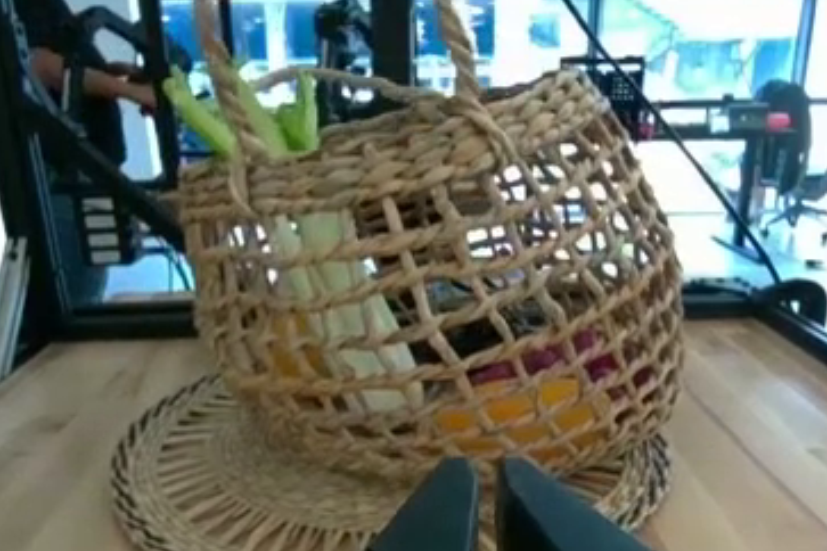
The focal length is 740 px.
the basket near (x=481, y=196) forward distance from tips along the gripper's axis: 23.3 centimetres
